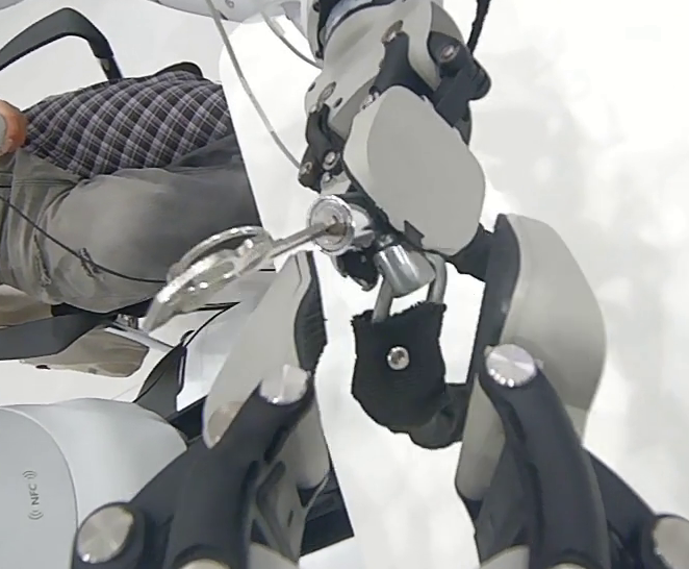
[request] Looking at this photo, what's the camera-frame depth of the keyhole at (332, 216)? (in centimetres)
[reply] 16 centimetres.
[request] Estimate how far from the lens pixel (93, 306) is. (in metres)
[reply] 0.90 metres.
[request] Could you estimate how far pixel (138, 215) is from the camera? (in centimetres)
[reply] 76 centimetres.
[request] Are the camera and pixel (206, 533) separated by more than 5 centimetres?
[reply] Yes.
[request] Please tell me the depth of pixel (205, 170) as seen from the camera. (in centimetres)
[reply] 78 centimetres.
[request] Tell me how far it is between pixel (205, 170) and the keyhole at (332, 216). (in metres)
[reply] 0.67 metres.
